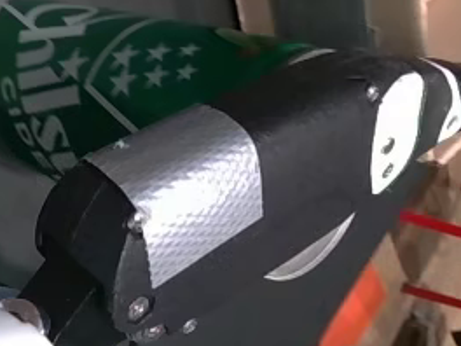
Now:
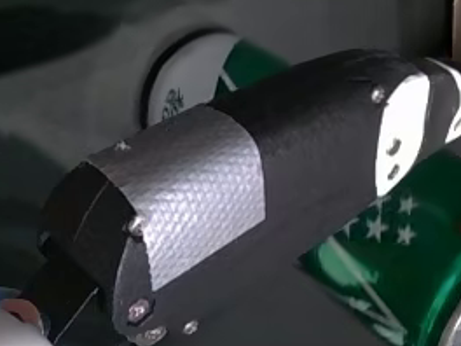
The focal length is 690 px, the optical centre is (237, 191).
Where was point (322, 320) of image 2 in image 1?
out of view
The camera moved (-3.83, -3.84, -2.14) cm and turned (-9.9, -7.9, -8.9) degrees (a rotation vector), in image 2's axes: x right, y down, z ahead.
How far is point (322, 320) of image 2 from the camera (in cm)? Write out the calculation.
Same point in image 1: out of view, so can't triangulate
Depth ≈ 38.6 cm
